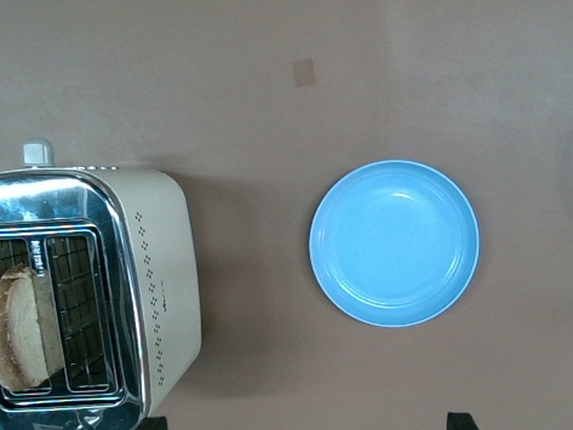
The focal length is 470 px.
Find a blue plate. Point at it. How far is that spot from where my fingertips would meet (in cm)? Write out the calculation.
Where the fingertips would meet: pixel (311, 423), depth ≈ 16.4 cm
Blue plate: pixel (394, 234), depth ≈ 56.5 cm
Ahead = object depth - fingertip depth = 56.5 - 16.4 = 40.1 cm
Right of the fingertips ≈ 7.5 cm
Down from the fingertips ≈ -7.6 cm
Straight-line distance = sqrt(ahead^2 + right^2 + down^2) = sqrt(40.1^2 + 7.5^2 + (-7.6)^2) = 41.5 cm
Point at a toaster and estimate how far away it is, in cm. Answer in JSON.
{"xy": [101, 231], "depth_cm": 39.1}
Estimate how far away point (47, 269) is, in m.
0.398
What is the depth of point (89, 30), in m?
0.538
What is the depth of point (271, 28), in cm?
53.6
